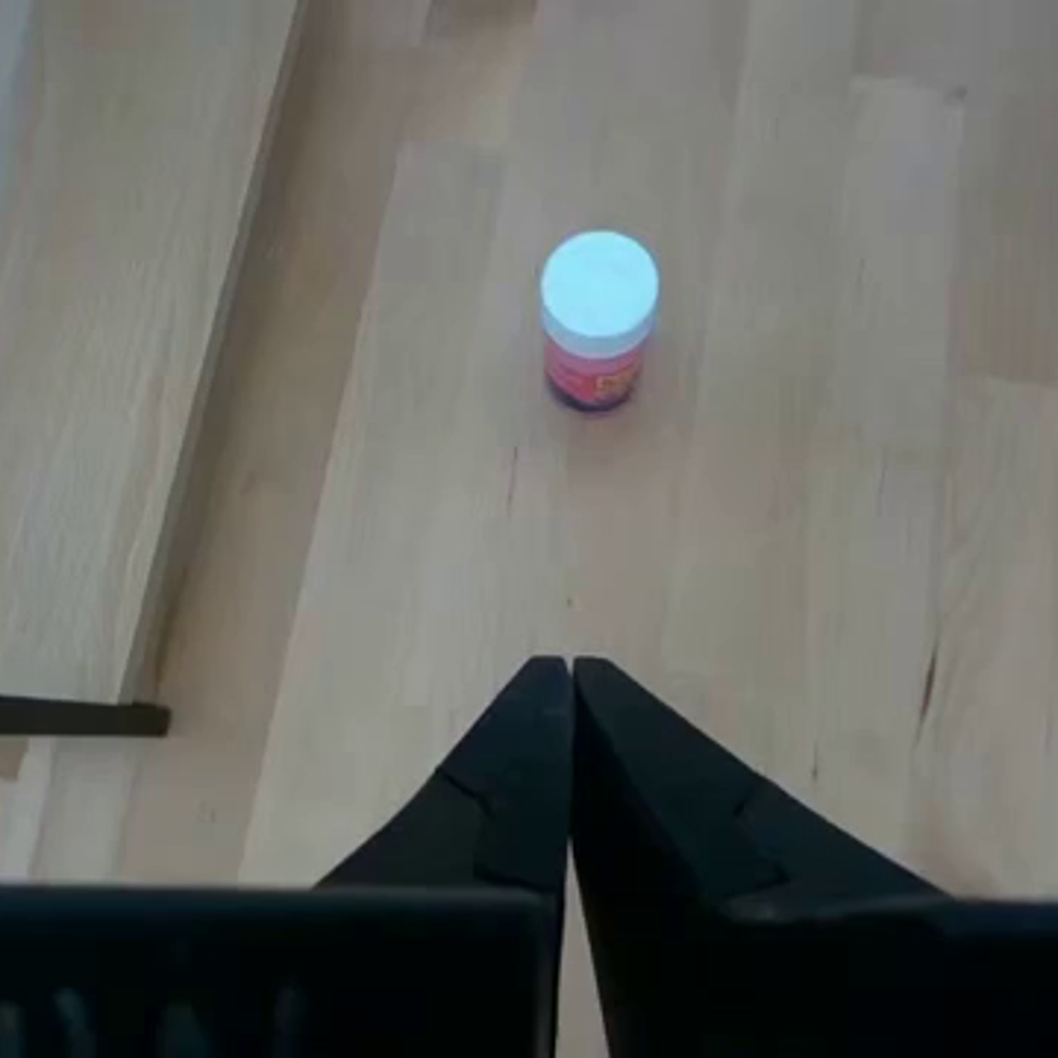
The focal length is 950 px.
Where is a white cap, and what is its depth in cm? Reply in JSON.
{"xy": [601, 283], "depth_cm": 31.6}
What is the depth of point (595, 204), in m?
0.407
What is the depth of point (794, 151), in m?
0.405
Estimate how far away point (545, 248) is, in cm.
40.4
